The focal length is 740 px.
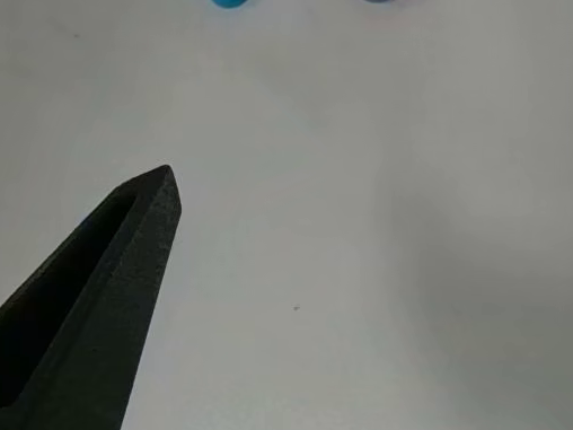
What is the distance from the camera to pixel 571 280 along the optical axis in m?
0.231

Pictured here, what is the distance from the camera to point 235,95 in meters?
0.280

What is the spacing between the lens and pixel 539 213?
23.9 centimetres

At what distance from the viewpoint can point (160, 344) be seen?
0.265m

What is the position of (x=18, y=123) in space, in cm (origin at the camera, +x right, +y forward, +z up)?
(-10.1, 30.2, 3.5)

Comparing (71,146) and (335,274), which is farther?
(71,146)

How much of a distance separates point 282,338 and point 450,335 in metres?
0.057

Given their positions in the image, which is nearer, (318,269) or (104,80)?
(318,269)

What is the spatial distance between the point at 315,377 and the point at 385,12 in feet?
0.441

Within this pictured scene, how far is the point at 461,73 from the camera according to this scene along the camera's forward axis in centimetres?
25.8

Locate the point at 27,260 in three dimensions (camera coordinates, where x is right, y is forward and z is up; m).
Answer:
(-0.093, 0.287, -0.017)

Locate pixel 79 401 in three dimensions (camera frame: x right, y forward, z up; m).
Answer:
(-0.024, 0.091, -0.022)

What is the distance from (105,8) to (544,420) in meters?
0.226

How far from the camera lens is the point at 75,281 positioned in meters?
0.102

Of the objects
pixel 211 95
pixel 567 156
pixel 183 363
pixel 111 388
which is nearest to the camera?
pixel 111 388

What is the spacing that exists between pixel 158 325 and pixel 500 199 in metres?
0.127

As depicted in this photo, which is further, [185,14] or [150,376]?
[185,14]

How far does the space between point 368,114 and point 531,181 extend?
0.207 feet

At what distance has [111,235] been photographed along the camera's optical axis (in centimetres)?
11.1

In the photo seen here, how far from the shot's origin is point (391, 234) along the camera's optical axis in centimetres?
25.1

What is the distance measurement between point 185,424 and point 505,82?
16.1 cm

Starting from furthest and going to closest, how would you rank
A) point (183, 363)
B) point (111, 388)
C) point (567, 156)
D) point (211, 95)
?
1. point (211, 95)
2. point (183, 363)
3. point (567, 156)
4. point (111, 388)

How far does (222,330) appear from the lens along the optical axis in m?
0.260
